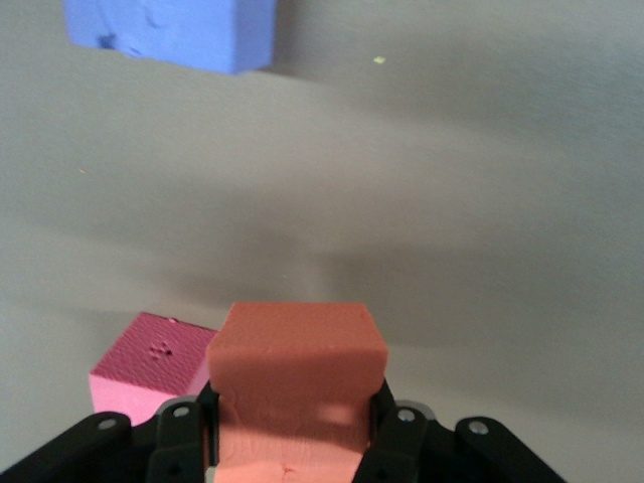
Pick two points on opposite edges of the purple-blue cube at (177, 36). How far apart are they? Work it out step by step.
True size ≈ 7.9 cm
Edges: (69, 36), (273, 36)
Size in pixels = 273 − 69 = 204 px
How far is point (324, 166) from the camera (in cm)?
21.3
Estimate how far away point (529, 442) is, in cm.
29.6
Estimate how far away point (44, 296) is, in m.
0.287
